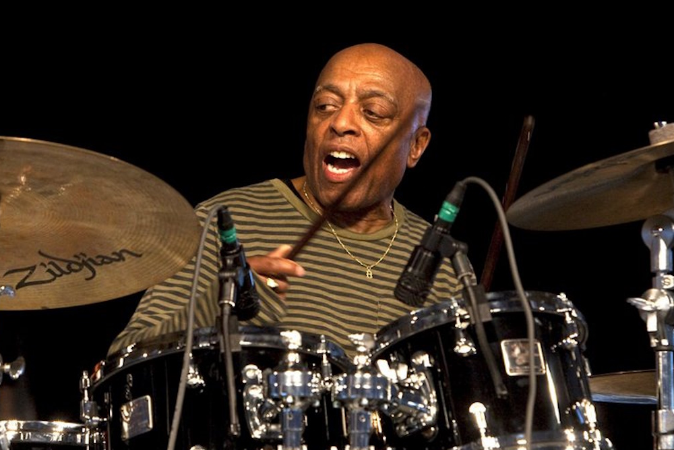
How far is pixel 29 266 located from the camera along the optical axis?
5.28m

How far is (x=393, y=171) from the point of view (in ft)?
22.7

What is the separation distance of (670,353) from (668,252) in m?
0.24

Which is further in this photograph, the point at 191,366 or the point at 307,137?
the point at 307,137

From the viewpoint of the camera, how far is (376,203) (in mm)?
6922

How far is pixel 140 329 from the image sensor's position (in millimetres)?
5098

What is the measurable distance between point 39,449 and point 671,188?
165 cm

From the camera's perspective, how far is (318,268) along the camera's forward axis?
6.45 m

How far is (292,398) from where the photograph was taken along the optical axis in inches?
161

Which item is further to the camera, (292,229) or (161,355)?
(292,229)

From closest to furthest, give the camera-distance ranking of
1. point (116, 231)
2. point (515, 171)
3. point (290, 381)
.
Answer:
point (290, 381) < point (116, 231) < point (515, 171)

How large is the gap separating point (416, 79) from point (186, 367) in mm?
2938

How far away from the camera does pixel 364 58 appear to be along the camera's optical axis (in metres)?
6.77

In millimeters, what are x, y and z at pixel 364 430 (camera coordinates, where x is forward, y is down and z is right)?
(4121, 360, 49)

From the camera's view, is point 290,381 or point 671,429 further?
point 671,429

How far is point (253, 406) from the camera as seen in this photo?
4332 millimetres

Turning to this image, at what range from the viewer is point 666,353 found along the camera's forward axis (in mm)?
5359

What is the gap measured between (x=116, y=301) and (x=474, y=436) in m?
2.97

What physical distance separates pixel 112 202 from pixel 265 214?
1.84 meters

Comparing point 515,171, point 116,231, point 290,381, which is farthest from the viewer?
point 515,171

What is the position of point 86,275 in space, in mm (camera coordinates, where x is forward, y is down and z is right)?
(5258, 113, -561)

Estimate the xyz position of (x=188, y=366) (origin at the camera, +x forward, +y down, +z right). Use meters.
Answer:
(4.30, 0.26, -0.27)

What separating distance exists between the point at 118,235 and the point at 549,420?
1.01 metres
